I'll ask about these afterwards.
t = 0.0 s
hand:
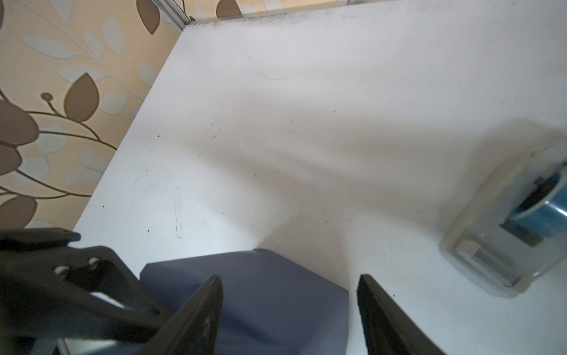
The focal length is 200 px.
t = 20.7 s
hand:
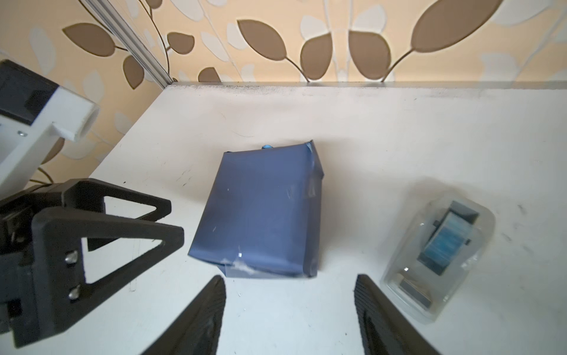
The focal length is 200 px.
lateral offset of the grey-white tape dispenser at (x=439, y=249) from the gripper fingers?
136 mm to the right.

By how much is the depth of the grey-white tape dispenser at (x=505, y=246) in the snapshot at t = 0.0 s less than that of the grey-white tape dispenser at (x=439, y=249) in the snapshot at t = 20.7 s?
29 mm.

